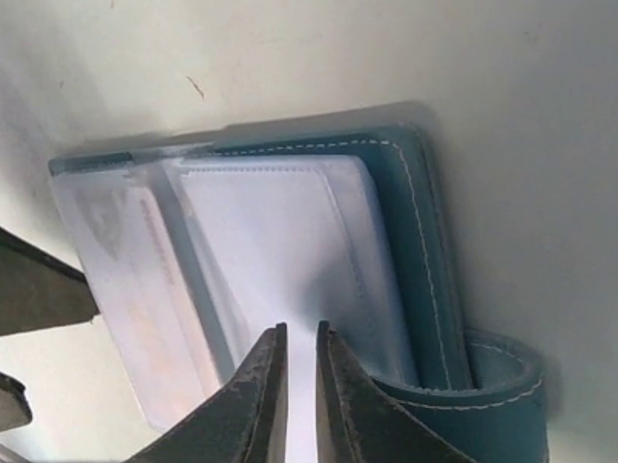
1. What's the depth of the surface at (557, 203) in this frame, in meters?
Roughly 0.102 meters
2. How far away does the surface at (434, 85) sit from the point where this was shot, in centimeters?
Roughly 10.9 centimeters
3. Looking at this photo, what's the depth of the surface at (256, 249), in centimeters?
Roughly 15.5 centimeters
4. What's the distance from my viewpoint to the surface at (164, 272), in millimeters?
Roughly 188 millimeters
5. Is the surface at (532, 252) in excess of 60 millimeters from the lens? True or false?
True
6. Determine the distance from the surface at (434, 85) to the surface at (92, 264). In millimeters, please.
Roughly 145 millimeters
